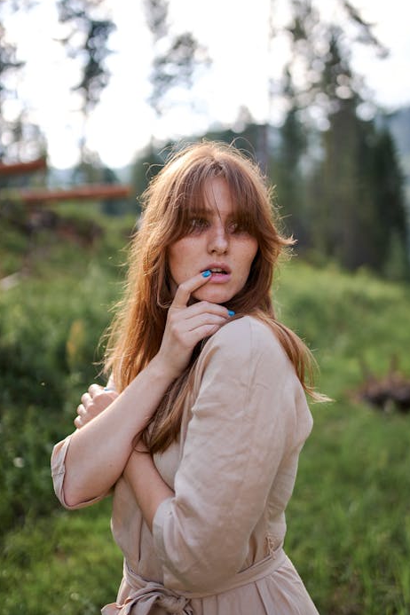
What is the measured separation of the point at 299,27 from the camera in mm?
14061

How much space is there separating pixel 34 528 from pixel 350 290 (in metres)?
14.6

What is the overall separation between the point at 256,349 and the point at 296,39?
14603mm

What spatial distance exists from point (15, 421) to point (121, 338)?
12.0 feet

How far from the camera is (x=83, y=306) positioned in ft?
25.9

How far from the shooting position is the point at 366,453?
6.42 meters

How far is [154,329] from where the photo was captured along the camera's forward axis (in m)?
1.85

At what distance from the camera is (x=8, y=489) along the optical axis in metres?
4.50

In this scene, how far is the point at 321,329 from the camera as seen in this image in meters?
13.4

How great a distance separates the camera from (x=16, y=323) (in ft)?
21.1

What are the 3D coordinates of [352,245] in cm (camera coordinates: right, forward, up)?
(804, 3338, 338)

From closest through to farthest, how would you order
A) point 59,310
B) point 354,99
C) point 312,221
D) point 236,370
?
point 236,370 < point 59,310 < point 354,99 < point 312,221

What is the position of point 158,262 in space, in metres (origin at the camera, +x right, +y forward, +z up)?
(-0.13, 1.70, 0.13)

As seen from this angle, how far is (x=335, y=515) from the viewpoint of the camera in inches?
191

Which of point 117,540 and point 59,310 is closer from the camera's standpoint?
point 117,540

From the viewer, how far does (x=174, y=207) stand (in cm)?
160

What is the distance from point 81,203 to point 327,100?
12.2 m

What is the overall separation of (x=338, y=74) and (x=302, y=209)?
22.7 metres

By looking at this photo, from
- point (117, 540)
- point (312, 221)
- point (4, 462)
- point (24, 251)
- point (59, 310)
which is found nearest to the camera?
point (117, 540)

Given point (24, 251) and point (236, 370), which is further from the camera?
point (24, 251)

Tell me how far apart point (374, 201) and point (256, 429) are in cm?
3917

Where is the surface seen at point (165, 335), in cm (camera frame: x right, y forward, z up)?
(-11, 163, -7)

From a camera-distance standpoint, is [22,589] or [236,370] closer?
[236,370]
